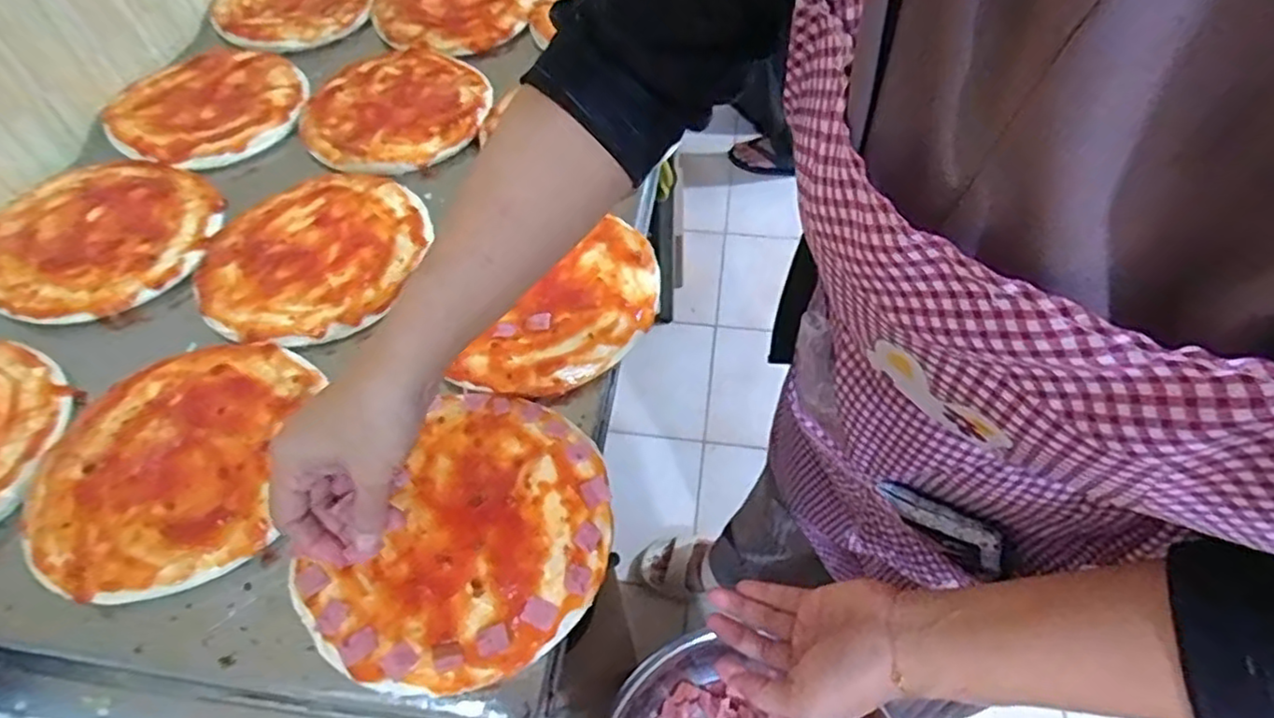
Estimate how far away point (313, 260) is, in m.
0.600
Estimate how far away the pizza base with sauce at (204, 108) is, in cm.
75.7
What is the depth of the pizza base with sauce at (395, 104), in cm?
72.9
